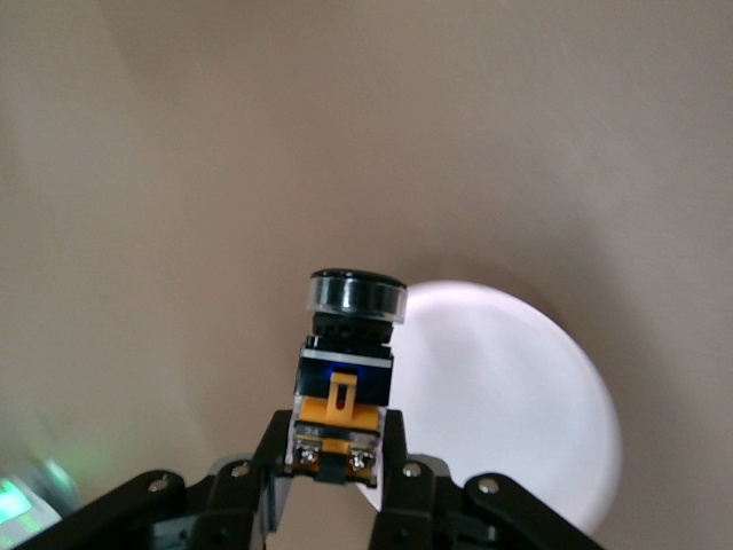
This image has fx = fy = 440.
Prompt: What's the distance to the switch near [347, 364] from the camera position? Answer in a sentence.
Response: The switch near [347, 364] lies at roughly 13.6 centimeters from the camera.

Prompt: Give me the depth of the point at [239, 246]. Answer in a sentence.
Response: As far as I can tell, the point at [239, 246] is 37.7 centimeters from the camera.

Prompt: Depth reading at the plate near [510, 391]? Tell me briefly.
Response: The plate near [510, 391] is at a depth of 28.3 centimeters.

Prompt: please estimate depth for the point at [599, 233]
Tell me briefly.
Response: The point at [599, 233] is at a depth of 26.3 centimeters.

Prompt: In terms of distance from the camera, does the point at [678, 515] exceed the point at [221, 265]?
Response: No.

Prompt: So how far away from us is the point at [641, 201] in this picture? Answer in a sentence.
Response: The range from the camera to the point at [641, 201] is 25.3 centimeters.

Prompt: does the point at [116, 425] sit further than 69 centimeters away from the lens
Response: No.

